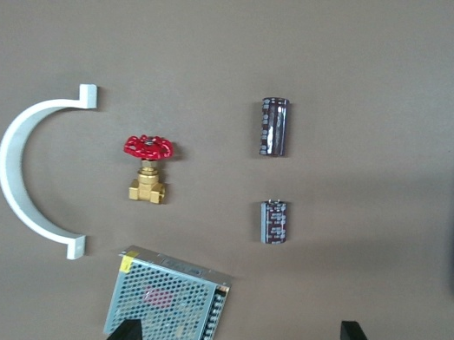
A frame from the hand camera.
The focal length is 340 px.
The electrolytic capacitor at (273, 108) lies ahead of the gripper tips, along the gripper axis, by 208 mm.
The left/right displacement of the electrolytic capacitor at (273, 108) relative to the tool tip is 22 mm right.
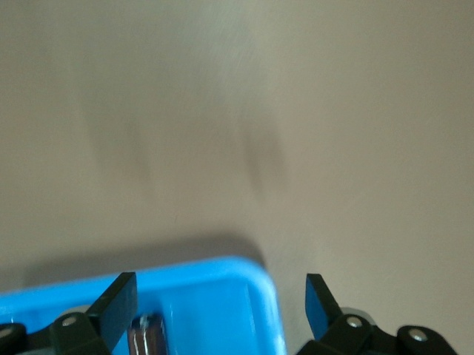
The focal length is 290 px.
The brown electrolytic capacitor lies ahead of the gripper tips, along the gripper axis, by 53 mm.
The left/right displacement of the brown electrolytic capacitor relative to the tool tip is 62 mm left.
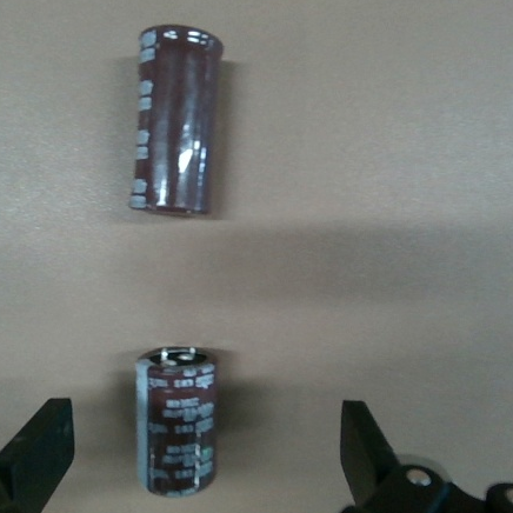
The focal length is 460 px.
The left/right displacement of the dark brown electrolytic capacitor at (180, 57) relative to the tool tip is 8 mm left.
